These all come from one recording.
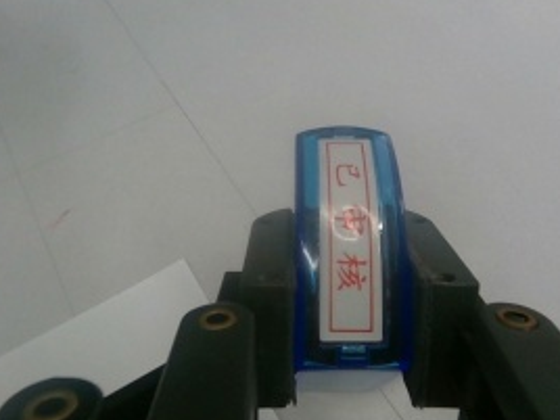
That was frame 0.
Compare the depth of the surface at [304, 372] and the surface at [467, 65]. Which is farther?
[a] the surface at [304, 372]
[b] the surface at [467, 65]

[b]

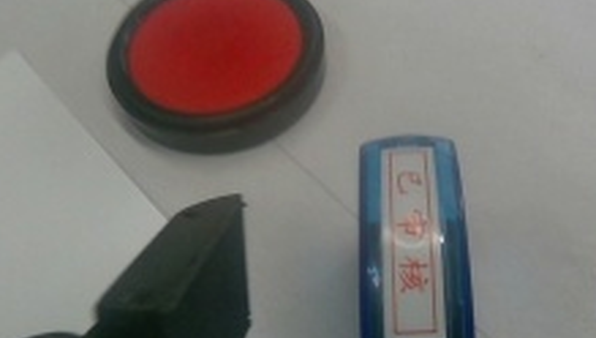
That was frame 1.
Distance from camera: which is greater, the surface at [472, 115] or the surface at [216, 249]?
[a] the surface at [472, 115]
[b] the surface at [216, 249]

[a]

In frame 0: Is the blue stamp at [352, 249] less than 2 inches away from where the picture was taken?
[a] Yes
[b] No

[b]

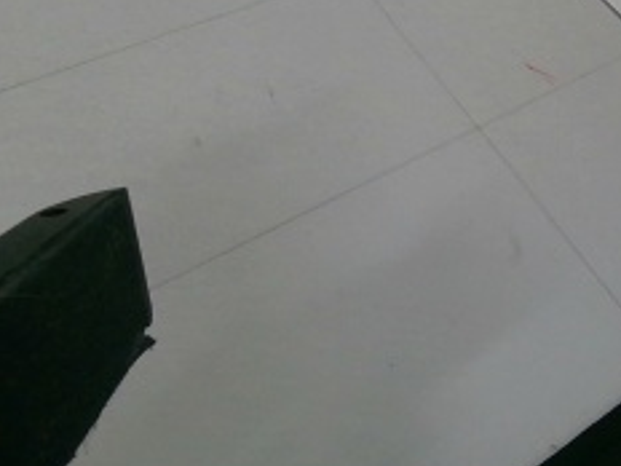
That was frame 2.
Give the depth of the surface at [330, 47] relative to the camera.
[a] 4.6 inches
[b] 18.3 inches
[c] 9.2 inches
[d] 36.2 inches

[c]

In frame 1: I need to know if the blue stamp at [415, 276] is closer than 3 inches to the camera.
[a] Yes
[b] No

[b]

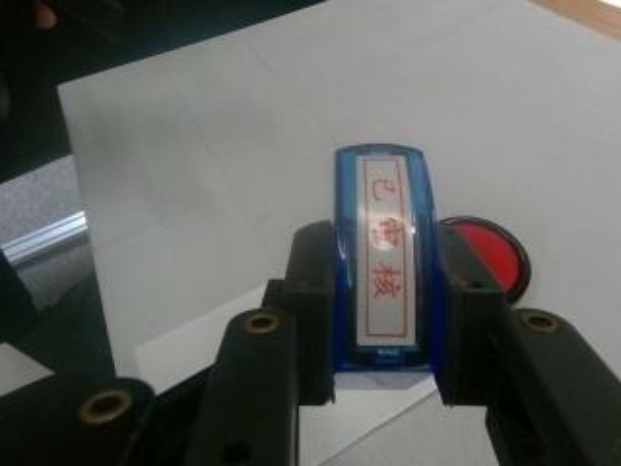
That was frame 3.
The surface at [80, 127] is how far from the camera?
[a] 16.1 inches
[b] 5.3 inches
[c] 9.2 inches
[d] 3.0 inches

[a]

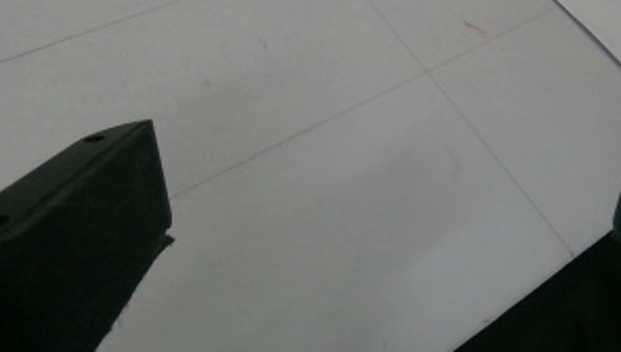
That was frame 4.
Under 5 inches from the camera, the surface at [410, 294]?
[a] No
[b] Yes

[a]

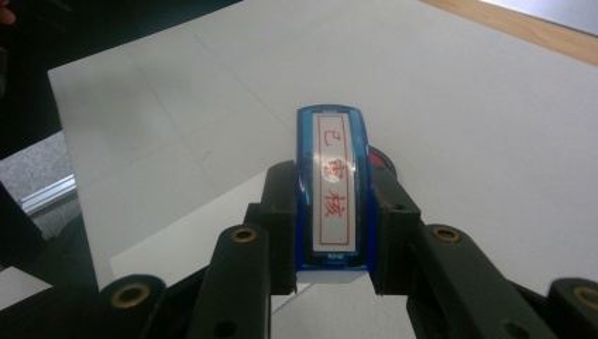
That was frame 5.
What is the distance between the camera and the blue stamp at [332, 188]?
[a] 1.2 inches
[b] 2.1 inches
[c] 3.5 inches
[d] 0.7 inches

[c]

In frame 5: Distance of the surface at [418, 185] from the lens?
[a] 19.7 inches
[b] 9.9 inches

[b]

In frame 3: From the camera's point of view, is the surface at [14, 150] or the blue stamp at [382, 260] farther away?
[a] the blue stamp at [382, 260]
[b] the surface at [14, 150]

[b]

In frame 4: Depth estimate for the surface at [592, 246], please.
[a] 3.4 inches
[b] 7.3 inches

[b]

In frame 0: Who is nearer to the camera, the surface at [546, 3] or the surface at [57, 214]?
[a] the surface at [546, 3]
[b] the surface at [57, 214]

[b]

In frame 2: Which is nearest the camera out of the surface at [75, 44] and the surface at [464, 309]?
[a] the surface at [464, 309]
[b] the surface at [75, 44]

[a]

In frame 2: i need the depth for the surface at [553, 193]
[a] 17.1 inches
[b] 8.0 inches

[b]

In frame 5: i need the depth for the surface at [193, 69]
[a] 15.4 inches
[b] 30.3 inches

[a]

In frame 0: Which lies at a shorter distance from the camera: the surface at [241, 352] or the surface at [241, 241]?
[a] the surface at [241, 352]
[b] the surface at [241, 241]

[a]

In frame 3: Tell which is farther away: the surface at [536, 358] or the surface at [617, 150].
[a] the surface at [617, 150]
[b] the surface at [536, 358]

[a]

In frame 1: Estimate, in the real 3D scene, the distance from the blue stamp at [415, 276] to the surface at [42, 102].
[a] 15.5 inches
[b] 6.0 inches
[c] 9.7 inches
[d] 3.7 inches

[b]

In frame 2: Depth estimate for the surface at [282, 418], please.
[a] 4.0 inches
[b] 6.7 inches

[b]

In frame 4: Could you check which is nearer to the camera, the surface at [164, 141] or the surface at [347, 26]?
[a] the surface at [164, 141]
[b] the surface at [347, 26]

[a]

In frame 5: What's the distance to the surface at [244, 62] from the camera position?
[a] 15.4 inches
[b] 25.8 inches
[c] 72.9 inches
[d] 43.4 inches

[a]

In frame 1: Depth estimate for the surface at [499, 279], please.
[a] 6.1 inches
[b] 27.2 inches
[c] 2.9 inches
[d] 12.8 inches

[a]

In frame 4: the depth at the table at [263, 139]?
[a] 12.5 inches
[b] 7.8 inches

[b]

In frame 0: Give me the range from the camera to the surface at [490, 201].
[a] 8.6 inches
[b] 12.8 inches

[a]

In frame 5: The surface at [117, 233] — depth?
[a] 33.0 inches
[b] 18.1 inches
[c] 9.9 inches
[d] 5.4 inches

[c]

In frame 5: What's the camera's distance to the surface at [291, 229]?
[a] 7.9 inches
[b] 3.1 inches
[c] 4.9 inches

[b]

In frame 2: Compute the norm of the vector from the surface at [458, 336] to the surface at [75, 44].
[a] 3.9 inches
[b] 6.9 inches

[b]

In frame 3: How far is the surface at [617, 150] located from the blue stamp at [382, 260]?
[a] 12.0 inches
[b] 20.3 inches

[a]

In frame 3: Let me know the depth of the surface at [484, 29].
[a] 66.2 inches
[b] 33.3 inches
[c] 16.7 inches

[c]

